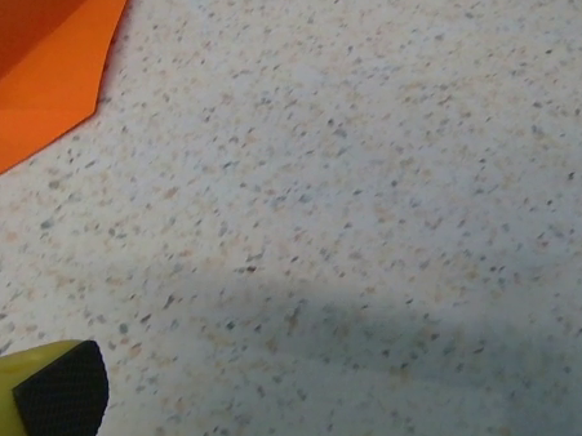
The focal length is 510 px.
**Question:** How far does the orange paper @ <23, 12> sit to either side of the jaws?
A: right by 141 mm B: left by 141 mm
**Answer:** B: left by 141 mm

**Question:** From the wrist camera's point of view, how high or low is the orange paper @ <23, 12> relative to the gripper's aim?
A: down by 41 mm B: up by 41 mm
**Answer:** B: up by 41 mm

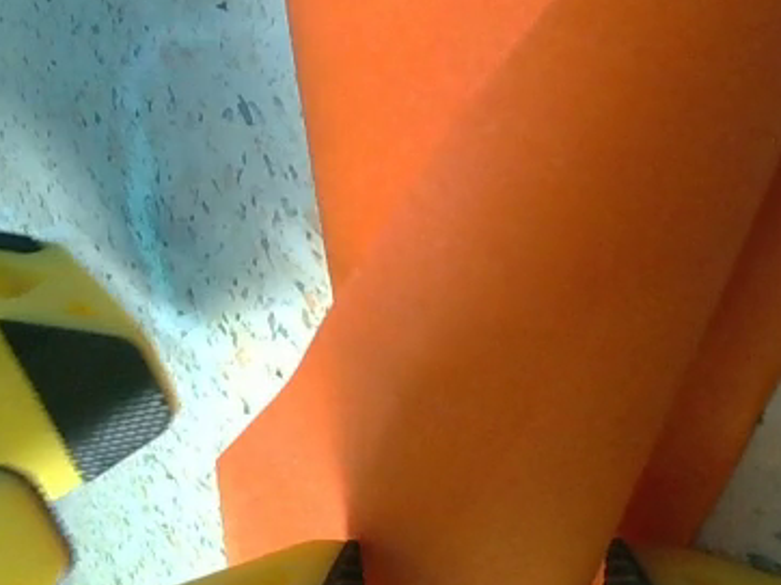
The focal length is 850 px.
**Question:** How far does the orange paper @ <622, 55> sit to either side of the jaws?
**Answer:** Right by 11 mm.

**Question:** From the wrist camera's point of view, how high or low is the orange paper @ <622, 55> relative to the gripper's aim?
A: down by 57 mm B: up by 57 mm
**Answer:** B: up by 57 mm

